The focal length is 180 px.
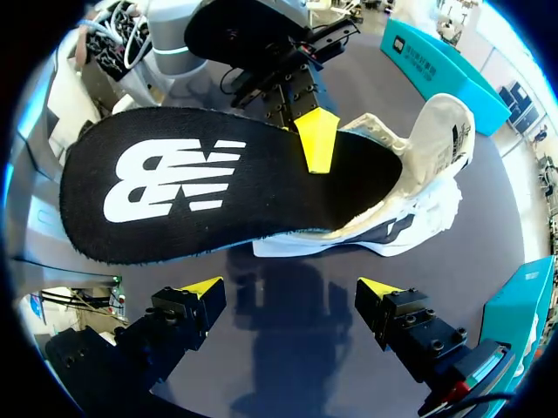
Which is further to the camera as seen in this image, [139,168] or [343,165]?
[343,165]

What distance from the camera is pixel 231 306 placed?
7.57 inches

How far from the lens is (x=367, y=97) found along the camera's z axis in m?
0.282

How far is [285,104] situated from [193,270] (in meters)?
0.213

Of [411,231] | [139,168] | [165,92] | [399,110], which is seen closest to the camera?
[139,168]

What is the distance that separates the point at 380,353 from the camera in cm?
16.6

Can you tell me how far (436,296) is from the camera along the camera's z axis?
0.181 m

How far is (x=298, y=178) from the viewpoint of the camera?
97 mm

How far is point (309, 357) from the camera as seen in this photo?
17.2 centimetres

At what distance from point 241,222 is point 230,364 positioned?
222mm

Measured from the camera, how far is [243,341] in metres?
0.179

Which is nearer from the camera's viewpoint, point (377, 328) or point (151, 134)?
point (151, 134)

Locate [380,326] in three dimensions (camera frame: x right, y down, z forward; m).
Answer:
(0.043, 0.054, 0.069)

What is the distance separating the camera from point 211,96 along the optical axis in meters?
0.296

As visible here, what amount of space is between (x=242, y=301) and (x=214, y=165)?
18.0 cm

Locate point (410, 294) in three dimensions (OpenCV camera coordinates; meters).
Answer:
(0.056, 0.038, 0.067)

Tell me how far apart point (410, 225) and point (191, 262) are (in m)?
0.261
